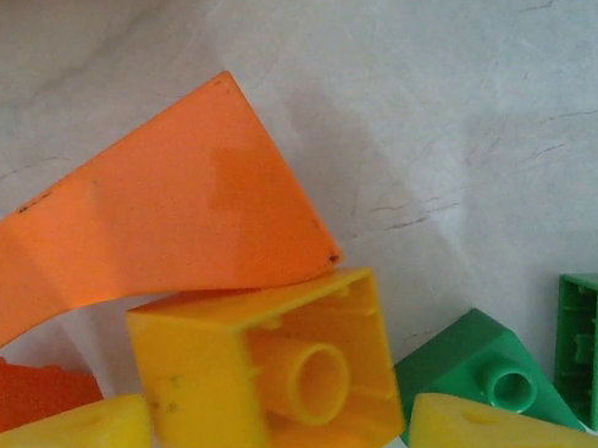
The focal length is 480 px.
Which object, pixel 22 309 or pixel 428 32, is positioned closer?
pixel 22 309

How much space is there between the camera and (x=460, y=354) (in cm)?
10.1

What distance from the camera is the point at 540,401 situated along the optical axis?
0.098m

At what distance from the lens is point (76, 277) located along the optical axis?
8.3cm

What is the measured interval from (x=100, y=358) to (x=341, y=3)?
0.102 m

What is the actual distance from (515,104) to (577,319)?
5.1 centimetres

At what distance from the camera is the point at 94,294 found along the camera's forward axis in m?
0.083

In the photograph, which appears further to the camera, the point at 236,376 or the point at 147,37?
the point at 147,37

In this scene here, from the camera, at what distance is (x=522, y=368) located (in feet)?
0.313

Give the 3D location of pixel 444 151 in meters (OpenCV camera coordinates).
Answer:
(0.034, -0.017, 0.113)

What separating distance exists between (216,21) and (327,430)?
0.091 meters

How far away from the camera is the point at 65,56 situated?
11.0 cm

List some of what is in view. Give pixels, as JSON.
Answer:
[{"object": "yellow lego", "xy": [266, 390]}]

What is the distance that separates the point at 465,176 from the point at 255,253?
0.058 meters

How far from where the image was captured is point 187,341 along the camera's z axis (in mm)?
77

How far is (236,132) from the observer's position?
8.1cm

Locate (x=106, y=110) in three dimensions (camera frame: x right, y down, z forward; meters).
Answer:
(-0.045, -0.027, 0.111)
